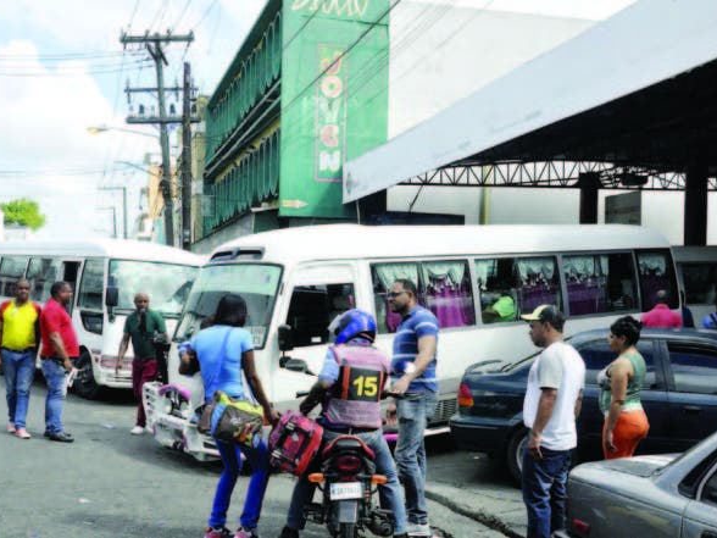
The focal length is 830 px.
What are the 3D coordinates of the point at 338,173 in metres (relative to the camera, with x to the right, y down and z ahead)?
(-0.73, -3.43, 29.95)

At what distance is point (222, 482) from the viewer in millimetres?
5863

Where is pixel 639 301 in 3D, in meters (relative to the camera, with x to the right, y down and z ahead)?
(4.08, 0.48, 12.03)

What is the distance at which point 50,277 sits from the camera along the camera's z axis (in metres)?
15.6

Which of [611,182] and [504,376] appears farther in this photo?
[611,182]

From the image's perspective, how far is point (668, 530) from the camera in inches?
132

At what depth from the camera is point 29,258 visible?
16.5 meters

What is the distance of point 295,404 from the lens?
28.5 feet

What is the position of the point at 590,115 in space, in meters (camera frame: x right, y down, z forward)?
(5.62, -3.72, 20.09)

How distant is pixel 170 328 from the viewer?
45.0ft

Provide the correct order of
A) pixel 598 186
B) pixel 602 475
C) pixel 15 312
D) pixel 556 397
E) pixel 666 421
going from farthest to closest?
pixel 598 186 > pixel 15 312 > pixel 666 421 > pixel 556 397 > pixel 602 475

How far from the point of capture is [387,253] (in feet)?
31.9

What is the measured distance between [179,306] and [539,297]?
6449 mm

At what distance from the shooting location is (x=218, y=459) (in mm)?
8852

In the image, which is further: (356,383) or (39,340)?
(39,340)

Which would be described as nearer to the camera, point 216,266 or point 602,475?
point 602,475

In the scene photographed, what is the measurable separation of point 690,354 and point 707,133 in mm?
17926

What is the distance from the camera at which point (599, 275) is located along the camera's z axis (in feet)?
38.2

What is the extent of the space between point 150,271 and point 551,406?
34.8 ft

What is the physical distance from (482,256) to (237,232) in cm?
2711

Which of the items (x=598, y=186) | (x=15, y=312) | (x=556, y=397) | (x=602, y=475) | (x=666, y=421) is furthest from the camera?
(x=598, y=186)

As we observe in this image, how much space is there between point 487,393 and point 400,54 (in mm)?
24871

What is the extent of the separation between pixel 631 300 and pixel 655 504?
8951mm
